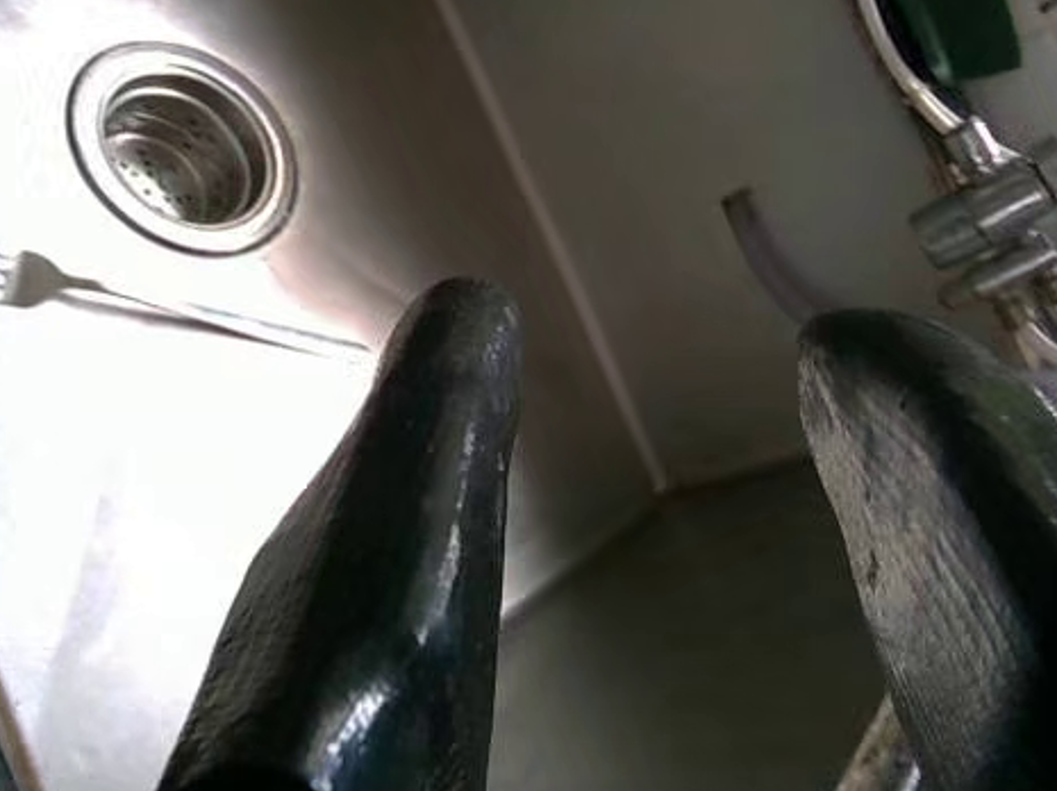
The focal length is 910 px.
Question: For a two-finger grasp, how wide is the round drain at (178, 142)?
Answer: ~10 centimetres.

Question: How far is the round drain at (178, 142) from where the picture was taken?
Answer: ~42 centimetres.

